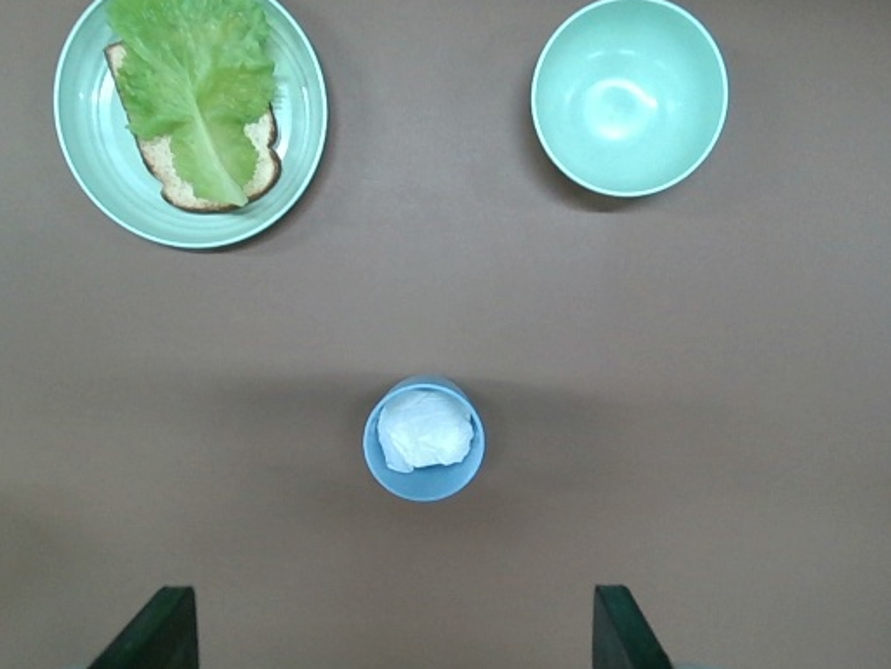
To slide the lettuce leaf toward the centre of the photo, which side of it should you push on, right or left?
Left
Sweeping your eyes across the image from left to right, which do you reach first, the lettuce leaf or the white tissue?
The lettuce leaf
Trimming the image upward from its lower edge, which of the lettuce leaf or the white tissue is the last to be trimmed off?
The lettuce leaf
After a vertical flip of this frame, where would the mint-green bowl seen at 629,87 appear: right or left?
Right
